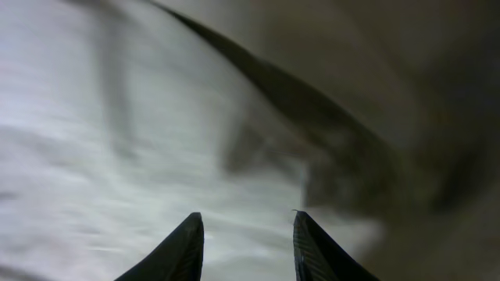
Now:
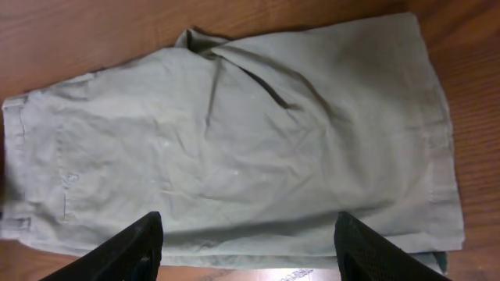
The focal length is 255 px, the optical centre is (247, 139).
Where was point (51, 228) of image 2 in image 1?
out of view
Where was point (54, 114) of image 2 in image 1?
out of view
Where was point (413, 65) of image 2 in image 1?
out of view
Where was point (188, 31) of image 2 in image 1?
out of view
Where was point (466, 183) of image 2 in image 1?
out of view
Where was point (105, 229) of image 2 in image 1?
out of view
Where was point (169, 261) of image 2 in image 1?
out of view
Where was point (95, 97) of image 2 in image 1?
out of view
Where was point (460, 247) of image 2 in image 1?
out of view
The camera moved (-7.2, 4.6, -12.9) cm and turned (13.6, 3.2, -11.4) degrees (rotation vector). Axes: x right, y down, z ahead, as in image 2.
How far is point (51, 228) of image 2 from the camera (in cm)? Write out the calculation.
Same point in image 1: out of view, so can't triangulate
Estimated depth ≈ 38.3 cm
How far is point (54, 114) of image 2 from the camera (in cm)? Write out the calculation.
Same point in image 1: out of view, so can't triangulate
Estimated depth ≈ 37.3 cm
